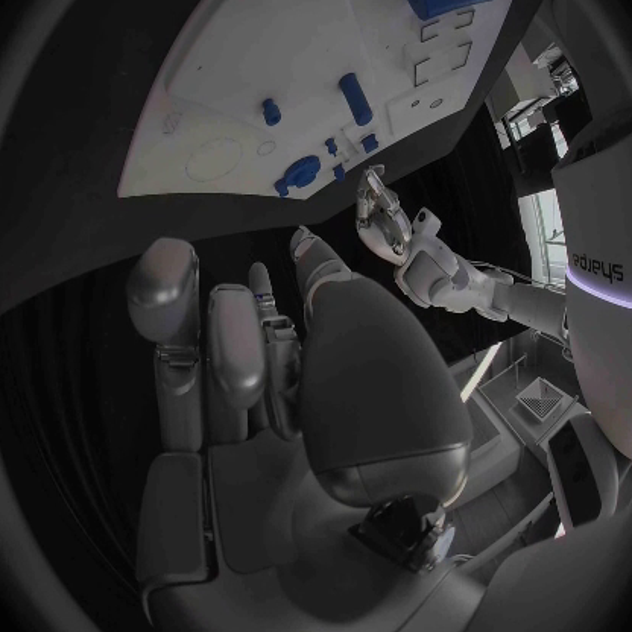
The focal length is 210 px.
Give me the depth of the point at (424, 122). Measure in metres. Somewhere near 0.267 m.
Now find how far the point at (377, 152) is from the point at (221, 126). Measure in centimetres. Roughly 33.3 cm in a straight line.
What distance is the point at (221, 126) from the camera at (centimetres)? Around 13.5 cm.
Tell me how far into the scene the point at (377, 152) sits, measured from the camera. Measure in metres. Depth: 0.354 m.
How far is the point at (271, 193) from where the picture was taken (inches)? It's 12.7 in away.
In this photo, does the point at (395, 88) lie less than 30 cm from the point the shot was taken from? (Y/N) Y
